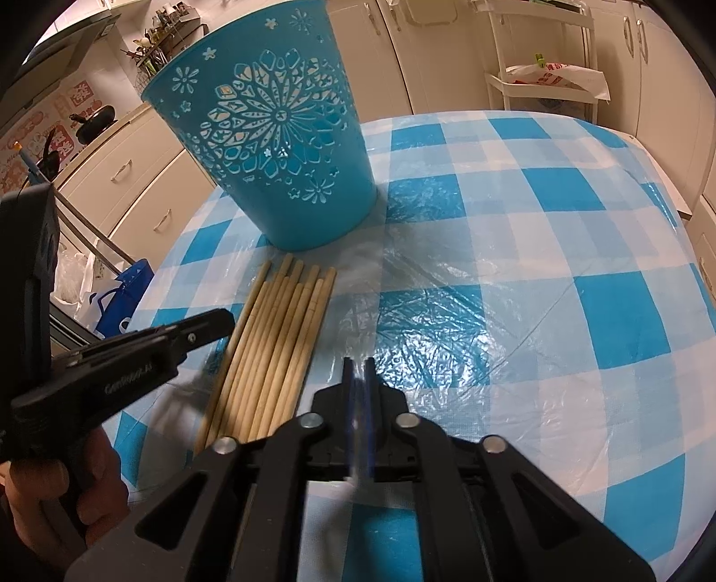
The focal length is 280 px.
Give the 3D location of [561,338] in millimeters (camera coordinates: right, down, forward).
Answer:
(97, 18, 105)

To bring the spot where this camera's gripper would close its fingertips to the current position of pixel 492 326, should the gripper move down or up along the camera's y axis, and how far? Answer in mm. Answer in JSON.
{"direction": "up", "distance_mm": 24}

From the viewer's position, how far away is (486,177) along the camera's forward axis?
0.18 m

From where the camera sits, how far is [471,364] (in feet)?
0.38

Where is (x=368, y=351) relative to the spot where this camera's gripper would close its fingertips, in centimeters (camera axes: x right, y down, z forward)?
(0.3, -1.0, 0.8)

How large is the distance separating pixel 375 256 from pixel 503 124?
0.724 feet

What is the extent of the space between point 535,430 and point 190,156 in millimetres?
1589

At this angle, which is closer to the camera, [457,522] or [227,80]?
[457,522]

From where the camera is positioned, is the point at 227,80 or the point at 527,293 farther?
the point at 527,293

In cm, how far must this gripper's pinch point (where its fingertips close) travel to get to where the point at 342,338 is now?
2.6

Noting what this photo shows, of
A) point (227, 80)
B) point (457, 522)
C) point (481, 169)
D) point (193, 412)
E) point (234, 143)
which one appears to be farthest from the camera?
point (481, 169)

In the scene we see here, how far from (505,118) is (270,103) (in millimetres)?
262

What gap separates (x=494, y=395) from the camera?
0.10 meters

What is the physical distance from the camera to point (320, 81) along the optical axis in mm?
109

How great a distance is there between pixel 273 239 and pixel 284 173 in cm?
6.5

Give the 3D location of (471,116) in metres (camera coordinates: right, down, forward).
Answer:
(0.129, -0.212, 0.246)

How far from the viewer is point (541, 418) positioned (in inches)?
3.56

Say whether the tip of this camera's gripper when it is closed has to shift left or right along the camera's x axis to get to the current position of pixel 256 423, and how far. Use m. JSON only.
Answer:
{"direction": "left", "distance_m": 0.056}

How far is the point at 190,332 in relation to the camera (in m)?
0.13

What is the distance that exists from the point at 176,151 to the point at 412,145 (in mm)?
1361

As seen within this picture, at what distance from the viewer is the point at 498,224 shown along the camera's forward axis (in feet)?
0.51

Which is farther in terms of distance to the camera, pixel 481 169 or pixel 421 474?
pixel 481 169

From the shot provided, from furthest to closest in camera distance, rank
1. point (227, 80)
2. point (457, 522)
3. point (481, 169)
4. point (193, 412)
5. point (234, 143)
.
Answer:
point (481, 169) > point (193, 412) > point (234, 143) > point (227, 80) > point (457, 522)

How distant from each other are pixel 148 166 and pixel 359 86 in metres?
0.99

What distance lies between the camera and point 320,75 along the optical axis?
0.11m

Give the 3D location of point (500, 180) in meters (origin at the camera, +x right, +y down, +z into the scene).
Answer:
(0.108, -0.091, 0.176)

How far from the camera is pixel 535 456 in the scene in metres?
0.08
